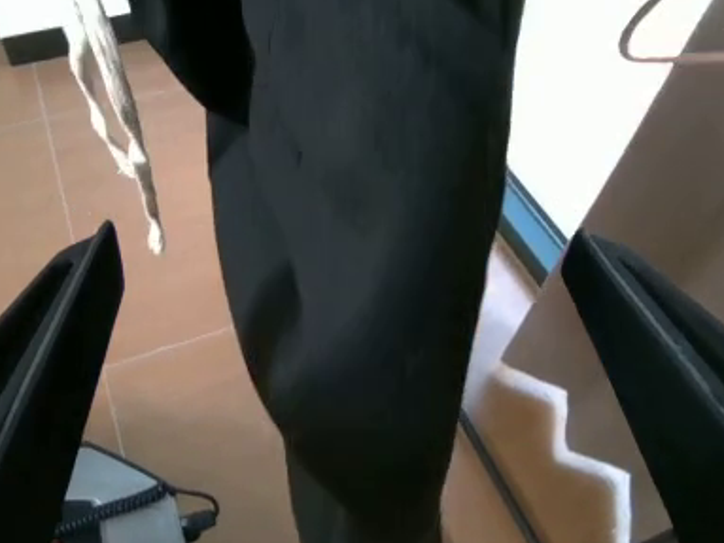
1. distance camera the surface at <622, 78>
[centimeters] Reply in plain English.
The camera sees the surface at <622, 78> at a depth of 114.4 centimeters.
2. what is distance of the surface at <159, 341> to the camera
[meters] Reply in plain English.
Measured from the camera, the surface at <159, 341> is 1.221 meters away.
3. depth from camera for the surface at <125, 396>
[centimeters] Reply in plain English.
The distance from the camera to the surface at <125, 396> is 114.1 centimeters.
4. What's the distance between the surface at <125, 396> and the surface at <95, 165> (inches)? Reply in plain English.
The vector from the surface at <125, 396> to the surface at <95, 165> has a length of 25.3 inches.
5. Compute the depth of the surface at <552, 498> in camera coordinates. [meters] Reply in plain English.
The estimated depth of the surface at <552, 498> from the camera is 1.136 meters.
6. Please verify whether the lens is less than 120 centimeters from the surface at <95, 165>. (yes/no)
No.
